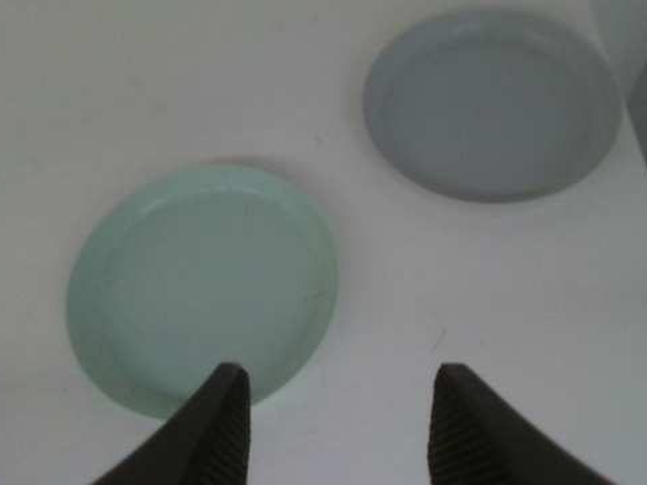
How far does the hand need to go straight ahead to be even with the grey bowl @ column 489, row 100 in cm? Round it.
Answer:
About 38 cm.
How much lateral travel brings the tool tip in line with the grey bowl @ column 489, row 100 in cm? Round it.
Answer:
Right: 13 cm.
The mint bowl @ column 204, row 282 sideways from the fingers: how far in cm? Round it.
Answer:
Left: 8 cm.
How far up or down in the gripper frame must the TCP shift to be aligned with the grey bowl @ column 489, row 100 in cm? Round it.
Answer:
Up: 1 cm.
